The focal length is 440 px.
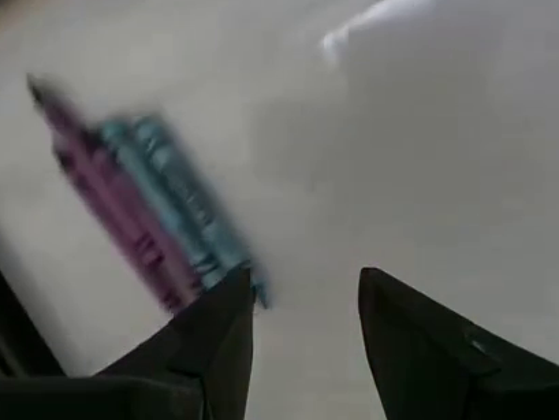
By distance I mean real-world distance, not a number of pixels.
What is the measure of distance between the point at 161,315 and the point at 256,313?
40mm

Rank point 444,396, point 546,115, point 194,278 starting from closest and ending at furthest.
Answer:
point 444,396 → point 546,115 → point 194,278

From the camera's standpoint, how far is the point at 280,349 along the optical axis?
0.174 meters

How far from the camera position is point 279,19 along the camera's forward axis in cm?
14.2

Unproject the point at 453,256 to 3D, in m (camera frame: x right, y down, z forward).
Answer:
(0.060, 0.016, 0.155)

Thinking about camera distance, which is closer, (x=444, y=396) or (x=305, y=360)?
(x=444, y=396)

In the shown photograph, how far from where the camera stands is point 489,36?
0.136 meters

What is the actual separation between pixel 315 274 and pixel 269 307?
23 millimetres

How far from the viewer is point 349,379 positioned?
173mm

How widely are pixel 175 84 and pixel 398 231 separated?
0.093 m

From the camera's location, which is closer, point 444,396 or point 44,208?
point 444,396

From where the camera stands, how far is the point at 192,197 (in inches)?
6.48

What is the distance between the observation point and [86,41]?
0.155 m

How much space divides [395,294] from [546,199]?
0.288ft

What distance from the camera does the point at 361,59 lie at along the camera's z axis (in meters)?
0.142

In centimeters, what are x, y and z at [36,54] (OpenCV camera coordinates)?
(-9.0, -5.8, 16.1)

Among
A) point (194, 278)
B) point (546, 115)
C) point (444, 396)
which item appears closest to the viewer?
point (444, 396)

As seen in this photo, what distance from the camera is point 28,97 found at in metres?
0.167

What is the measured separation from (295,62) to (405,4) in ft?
0.122

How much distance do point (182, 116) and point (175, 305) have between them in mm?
74

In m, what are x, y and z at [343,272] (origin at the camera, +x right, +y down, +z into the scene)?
(0.023, 0.023, 0.162)

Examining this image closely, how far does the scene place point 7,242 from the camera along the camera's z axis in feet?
0.623
